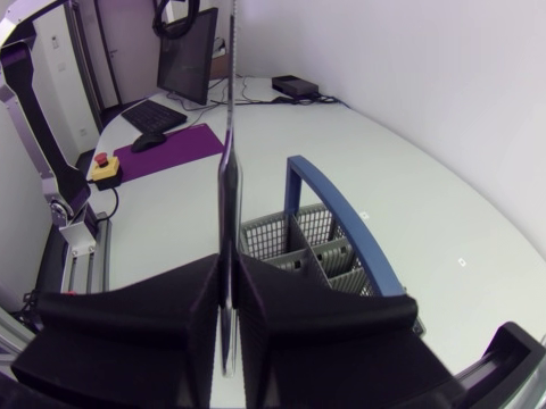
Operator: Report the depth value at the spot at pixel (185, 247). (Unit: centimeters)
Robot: I'd estimate 45.2 centimeters.
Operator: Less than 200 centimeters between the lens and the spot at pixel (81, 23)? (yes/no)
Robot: No.
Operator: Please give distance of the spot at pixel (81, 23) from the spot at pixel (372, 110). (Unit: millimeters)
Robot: roughly 4448 millimeters
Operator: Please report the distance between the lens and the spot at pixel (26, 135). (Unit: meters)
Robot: Roughly 0.244 meters.
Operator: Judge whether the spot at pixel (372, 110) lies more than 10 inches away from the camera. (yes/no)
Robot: Yes.
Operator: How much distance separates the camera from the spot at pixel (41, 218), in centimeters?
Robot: It's roughly 130.6 centimeters from the lens.
